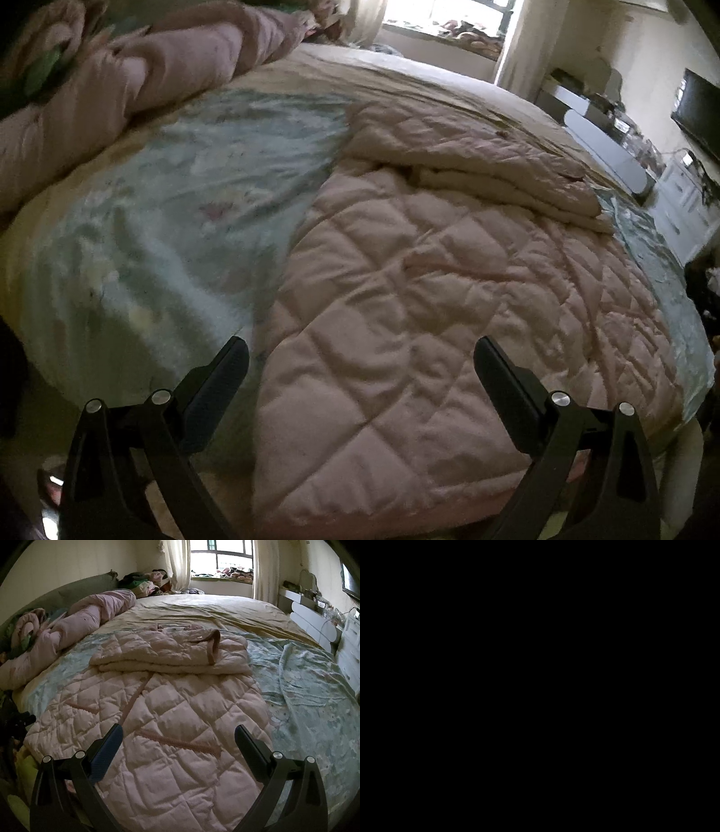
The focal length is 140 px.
Tell me the distance between the camera and the pink quilted coat at <171, 710>. Answer in mm. A rough figure will do. Answer: About 244 millimetres.
how far between the surface at <102, 781> and the surface at <128, 600>
Answer in mm. A rough figure will do. Answer: About 1364 millimetres.
What's the length of the vector from the surface at <174, 580> to the pink quilted coat at <171, 710>? Answer in mm. A rough figure will do. Answer: About 2630 millimetres.
Out of the bed at <220, 604> and the collar at <211, 641>, which one is the farther away? Answer: The bed.
Using depth, how far is the collar at <211, 641> from the bed at <220, 604>? Answer in mm. A rough figure will do. Answer: About 822 millimetres.
From where the camera is, is the surface at <128, 600> the more distant one compared to the surface at <150, 627>? Yes or no? Answer: Yes.
The surface at <281, 641> is less than 200 millimetres from camera, true? Yes or no? Answer: No.
Which one's further back, the surface at <93, 696> or the surface at <174, 580>? Answer: The surface at <174, 580>.
